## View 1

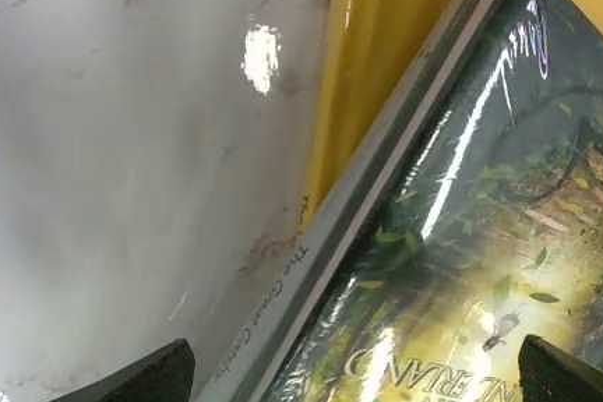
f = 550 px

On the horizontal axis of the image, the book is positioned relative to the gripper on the right.
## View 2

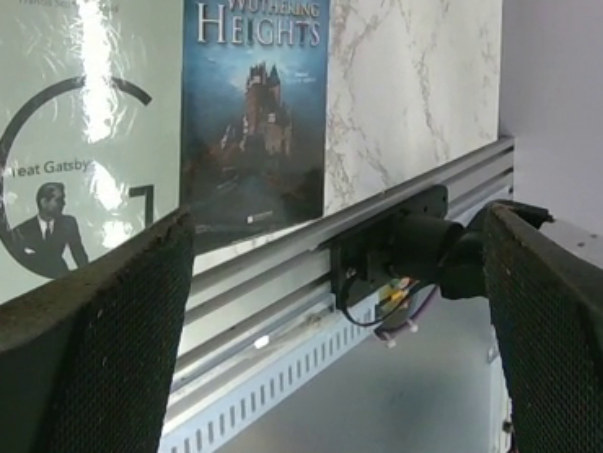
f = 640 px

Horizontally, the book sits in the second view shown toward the left.
